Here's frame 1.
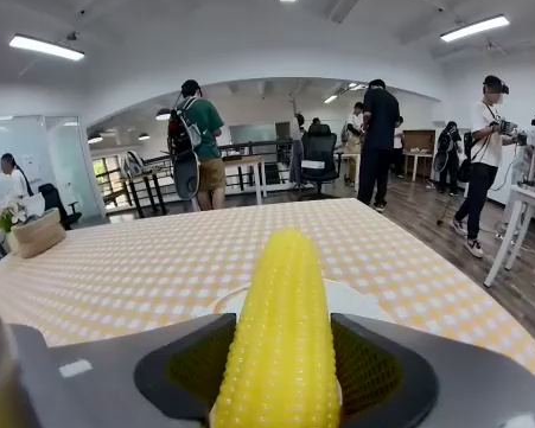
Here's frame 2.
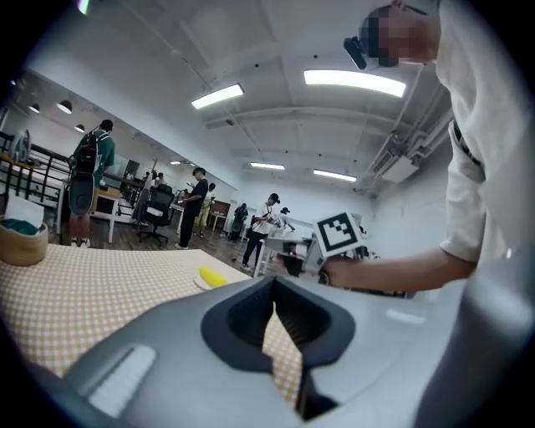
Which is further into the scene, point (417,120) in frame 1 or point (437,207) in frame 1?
point (417,120) in frame 1

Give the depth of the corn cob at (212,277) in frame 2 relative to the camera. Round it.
0.5 m

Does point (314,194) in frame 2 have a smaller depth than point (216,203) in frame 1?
nope

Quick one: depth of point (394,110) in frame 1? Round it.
1.7 m

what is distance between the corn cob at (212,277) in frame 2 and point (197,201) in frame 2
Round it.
2.2 m

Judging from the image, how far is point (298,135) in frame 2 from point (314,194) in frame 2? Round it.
2.3 m

